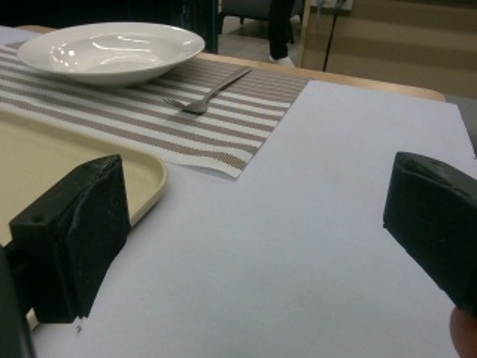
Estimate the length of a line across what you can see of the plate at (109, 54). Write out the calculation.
True span ≈ 19.4 cm
Opposite edges: (18, 54), (196, 54)
Span in the image = 196 - 18 = 178 px
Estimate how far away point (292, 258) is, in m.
0.185
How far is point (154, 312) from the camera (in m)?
0.156
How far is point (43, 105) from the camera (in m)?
0.330
